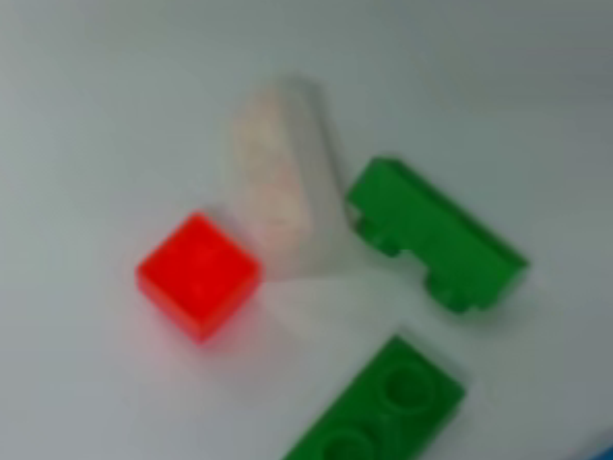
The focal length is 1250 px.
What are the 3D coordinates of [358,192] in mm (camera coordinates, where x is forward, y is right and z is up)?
(227, 9, 7)

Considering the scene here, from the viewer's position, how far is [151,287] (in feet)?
0.70

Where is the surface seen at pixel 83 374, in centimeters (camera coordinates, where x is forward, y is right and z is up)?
(21.8, -3.9, -2.5)

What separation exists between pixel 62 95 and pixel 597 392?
114mm

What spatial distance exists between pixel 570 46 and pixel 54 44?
10.2 cm

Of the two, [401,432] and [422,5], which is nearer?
[401,432]

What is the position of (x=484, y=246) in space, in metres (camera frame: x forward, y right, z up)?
(0.222, 0.031, -0.003)

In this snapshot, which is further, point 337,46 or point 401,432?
point 337,46

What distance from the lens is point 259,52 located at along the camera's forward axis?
0.25 meters

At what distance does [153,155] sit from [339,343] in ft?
0.17

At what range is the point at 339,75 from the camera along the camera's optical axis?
0.807 feet

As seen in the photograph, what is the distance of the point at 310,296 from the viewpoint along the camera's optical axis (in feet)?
0.74

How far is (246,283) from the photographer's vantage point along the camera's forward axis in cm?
21.8

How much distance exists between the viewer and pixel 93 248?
0.23 metres

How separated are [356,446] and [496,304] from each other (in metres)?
0.04

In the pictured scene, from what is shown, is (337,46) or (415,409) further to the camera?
(337,46)

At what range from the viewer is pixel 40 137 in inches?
9.33

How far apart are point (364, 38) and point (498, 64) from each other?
0.088 feet

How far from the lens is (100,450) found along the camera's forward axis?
0.697 ft

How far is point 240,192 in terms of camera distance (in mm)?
234

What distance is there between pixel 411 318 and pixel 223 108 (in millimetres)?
55
